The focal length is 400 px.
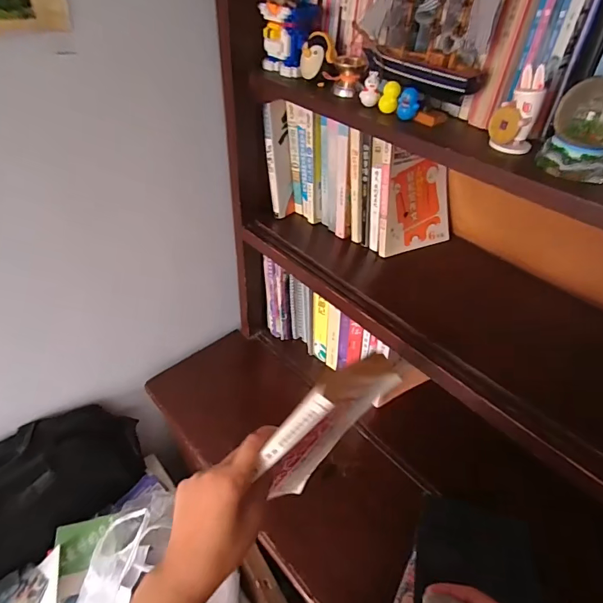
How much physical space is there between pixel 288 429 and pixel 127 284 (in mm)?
655

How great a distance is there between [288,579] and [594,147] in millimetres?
696

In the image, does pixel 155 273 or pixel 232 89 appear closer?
pixel 232 89

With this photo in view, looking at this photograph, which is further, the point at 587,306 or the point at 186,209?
the point at 186,209

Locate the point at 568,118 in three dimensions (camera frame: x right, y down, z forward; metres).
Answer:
(0.248, -0.170, 0.374)

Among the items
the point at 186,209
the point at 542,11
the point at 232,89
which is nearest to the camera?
the point at 542,11

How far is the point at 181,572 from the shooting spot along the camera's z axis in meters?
0.333

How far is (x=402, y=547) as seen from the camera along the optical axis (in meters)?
0.694

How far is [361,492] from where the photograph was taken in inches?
28.96

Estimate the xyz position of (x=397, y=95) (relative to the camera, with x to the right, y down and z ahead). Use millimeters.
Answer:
(114, -246, 480)

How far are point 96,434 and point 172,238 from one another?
1.463ft

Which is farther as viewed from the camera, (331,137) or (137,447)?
(137,447)

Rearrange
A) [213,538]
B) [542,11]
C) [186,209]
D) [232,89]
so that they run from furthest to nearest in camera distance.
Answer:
[186,209] → [232,89] → [542,11] → [213,538]

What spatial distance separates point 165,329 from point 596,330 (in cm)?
86.1

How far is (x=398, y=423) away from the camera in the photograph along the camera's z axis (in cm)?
83.2

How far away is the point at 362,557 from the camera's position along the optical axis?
0.690 metres

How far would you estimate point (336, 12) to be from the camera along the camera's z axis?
0.565 m

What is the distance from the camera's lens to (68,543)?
2.550ft

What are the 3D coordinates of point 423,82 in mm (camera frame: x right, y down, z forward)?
(139, -249, 457)

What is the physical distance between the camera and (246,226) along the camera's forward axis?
0.745 metres

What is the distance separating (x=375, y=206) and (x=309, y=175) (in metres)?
0.138

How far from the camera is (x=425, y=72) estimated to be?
446mm

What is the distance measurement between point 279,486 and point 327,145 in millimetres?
535
